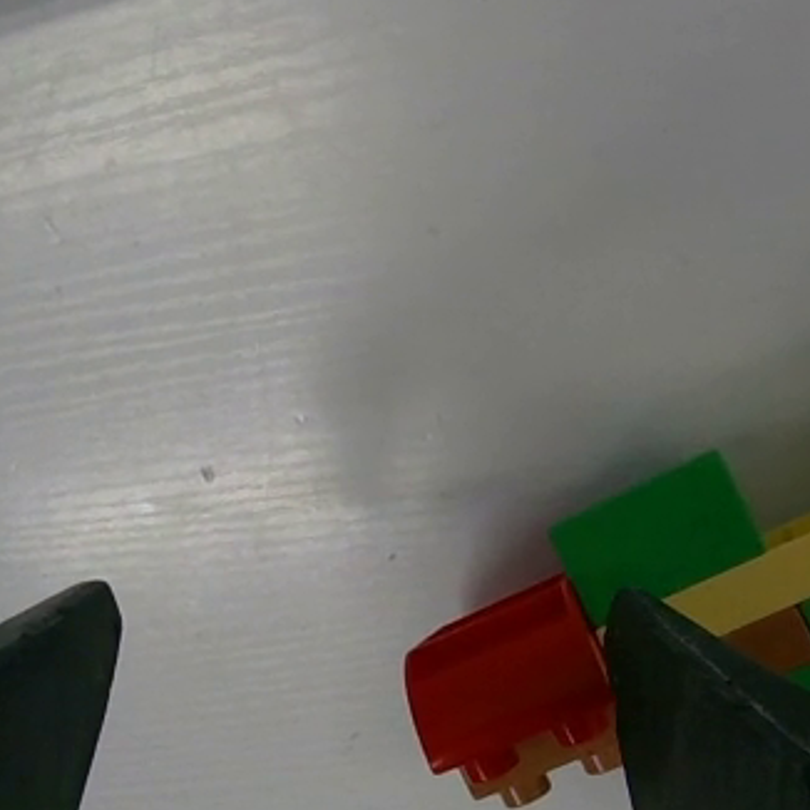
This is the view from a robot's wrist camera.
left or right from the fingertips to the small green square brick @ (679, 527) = right
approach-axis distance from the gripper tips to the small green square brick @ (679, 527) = 0.022 meters
